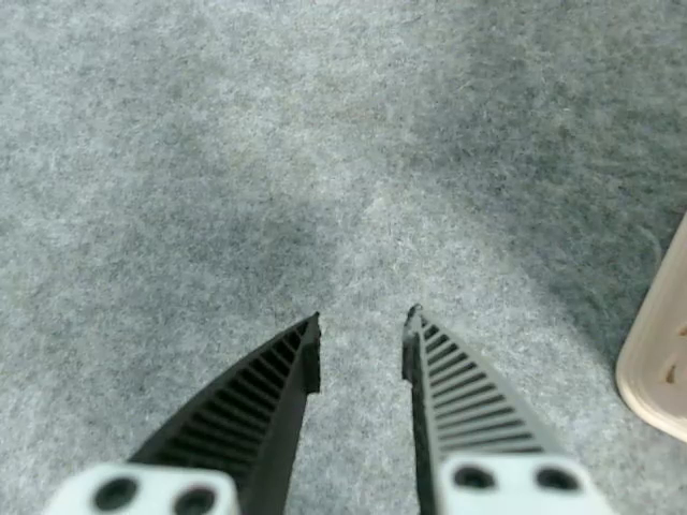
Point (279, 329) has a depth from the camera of 199 millimeters.
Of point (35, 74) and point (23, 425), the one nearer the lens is point (23, 425).
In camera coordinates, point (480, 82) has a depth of 207 millimeters.
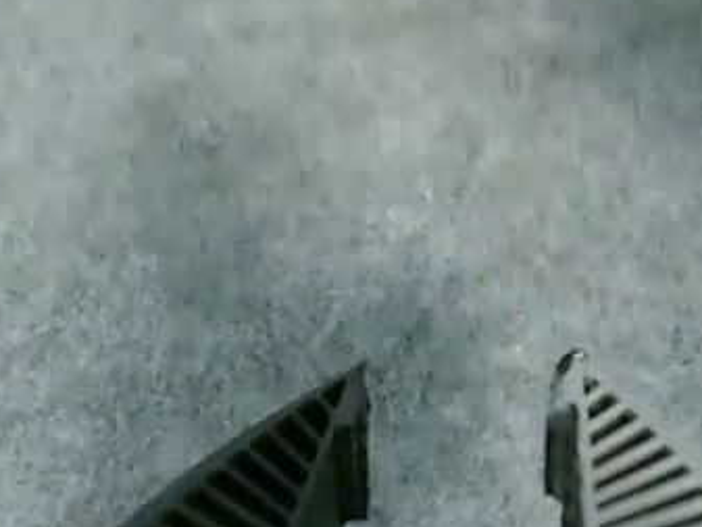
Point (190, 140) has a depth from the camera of 241 millimeters.
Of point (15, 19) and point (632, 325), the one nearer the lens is point (632, 325).
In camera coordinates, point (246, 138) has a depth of 234 millimeters.
